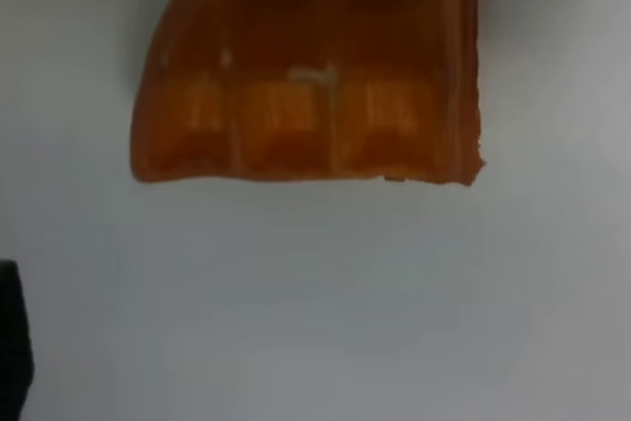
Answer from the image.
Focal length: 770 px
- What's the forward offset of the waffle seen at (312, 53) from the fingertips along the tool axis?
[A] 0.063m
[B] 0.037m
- A
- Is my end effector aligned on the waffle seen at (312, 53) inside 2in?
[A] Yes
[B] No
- A
